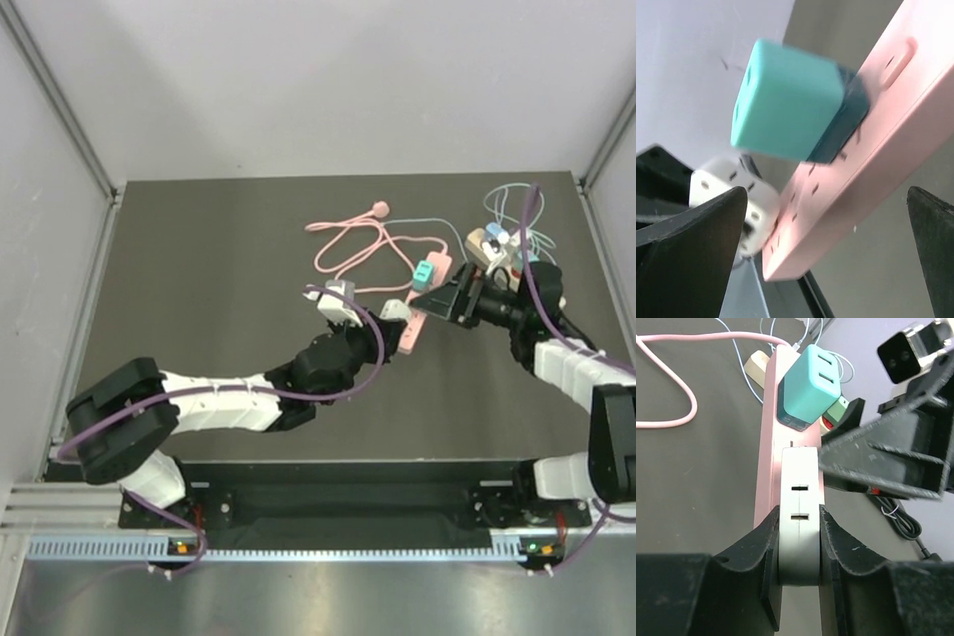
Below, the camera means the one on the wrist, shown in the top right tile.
Left/right offset of the pink power strip seen at (944, 77) with respect to the end effector? (Unit: cm)
Answer: right: 3.7
Is the separation between the teal plug seen at (789, 101) and the tool tip below 14 centimetres? Write 1 for yes and 0 for no.
Answer: 1
